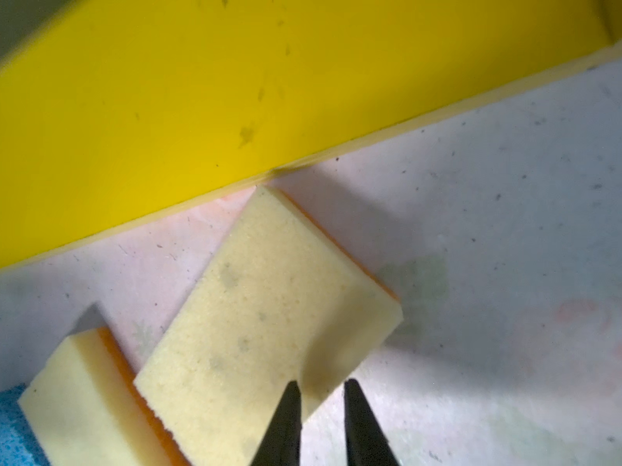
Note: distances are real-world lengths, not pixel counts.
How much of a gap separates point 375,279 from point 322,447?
0.271 feet

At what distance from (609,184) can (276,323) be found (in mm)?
123

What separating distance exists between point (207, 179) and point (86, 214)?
0.271 feet

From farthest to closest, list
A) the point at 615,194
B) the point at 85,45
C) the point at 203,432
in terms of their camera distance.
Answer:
the point at 85,45 > the point at 203,432 > the point at 615,194

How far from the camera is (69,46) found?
145 mm

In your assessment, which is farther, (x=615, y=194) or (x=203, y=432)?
(x=203, y=432)

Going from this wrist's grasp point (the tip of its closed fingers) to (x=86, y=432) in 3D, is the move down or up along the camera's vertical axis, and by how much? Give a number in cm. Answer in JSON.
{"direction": "down", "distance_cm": 5.0}

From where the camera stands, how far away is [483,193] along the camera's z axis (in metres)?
0.096

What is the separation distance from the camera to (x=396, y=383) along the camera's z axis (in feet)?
0.359

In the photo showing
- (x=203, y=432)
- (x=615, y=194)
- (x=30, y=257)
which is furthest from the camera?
(x=30, y=257)

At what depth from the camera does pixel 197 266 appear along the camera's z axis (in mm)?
141

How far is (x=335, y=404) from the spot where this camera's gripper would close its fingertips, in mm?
35

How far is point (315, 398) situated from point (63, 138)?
183 mm

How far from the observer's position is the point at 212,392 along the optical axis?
0.369 ft

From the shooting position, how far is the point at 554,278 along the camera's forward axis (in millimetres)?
89

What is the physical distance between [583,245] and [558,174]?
0.024 meters

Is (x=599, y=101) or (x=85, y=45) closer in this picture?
(x=599, y=101)

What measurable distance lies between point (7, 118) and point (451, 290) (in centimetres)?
25.9

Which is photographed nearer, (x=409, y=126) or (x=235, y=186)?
(x=409, y=126)

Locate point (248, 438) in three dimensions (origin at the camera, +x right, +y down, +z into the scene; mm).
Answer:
(-26, 80, 107)

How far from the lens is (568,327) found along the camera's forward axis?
0.089m

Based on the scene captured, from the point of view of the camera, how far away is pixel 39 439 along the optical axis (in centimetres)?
16.2

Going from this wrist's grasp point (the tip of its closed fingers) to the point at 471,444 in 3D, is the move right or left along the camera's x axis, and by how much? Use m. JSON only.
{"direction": "right", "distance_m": 0.063}

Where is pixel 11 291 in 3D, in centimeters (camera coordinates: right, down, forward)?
(-22.2, 4.0, 20.0)

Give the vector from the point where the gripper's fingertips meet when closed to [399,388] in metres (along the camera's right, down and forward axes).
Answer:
(0.036, 0.009, 0.017)

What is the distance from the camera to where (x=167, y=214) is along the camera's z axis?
146 millimetres

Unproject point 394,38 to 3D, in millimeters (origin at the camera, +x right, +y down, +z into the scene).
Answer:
(29, -64, 94)
